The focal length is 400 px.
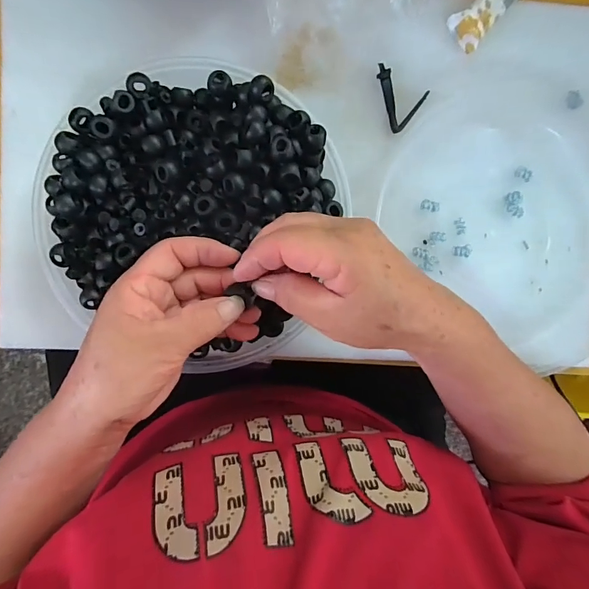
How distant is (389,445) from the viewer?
27.4cm

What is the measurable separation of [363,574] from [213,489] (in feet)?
0.29

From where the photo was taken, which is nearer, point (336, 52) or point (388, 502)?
point (388, 502)

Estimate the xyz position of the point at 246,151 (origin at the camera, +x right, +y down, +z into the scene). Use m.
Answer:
(-0.034, -0.103, 0.281)

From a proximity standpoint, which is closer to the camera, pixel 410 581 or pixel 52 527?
pixel 410 581

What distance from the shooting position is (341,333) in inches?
8.54

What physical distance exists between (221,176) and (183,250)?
8.2 centimetres

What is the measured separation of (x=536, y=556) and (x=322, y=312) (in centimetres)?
18.8

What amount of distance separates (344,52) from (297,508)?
338 millimetres

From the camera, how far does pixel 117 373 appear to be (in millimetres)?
206

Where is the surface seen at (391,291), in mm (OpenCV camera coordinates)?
(49, -2, 203)

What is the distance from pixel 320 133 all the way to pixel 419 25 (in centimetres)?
14.2

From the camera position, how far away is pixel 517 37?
338mm

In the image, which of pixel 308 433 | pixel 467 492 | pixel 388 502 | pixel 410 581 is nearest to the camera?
pixel 410 581

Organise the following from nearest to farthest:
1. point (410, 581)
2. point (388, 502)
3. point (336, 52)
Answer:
point (410, 581)
point (388, 502)
point (336, 52)

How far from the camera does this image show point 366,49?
1.062ft

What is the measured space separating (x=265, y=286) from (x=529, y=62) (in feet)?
1.05

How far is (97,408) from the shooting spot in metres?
0.21

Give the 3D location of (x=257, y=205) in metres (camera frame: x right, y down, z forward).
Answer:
(-0.027, -0.065, 0.286)

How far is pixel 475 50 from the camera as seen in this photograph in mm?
337

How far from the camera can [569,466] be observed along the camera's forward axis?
267 millimetres

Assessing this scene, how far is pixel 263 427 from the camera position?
283 mm

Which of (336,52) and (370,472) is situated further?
(336,52)
